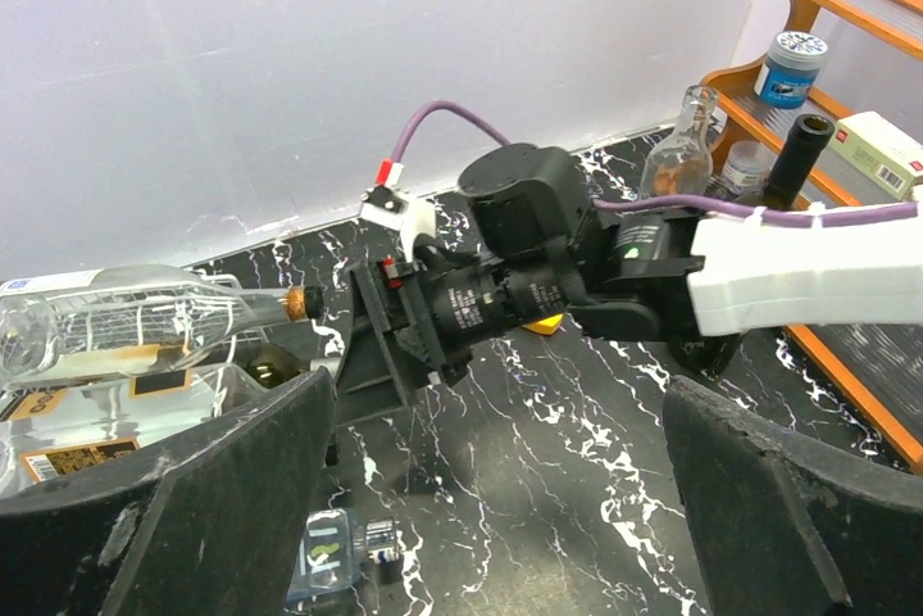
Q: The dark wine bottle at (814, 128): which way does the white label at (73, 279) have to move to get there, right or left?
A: right
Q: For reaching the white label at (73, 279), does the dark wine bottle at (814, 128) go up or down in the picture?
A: down
